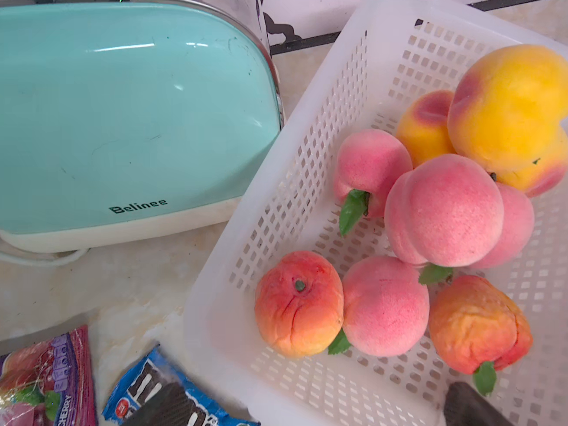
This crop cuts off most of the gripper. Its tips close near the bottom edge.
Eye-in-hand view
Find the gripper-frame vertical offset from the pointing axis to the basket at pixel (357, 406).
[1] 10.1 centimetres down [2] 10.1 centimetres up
1
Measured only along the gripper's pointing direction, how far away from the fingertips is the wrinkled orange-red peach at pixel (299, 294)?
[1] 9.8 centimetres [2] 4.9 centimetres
1
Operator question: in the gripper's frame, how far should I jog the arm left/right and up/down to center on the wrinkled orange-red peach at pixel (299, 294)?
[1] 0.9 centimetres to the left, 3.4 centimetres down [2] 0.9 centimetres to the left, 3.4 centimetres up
1
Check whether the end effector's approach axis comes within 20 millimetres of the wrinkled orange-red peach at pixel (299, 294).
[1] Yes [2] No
2
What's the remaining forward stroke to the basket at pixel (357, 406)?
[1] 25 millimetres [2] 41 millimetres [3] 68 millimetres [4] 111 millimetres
3
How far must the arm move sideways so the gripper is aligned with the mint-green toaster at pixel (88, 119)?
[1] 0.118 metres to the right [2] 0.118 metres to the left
2
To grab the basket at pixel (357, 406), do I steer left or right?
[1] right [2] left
1
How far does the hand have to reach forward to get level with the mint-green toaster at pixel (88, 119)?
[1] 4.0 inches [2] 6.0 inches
1
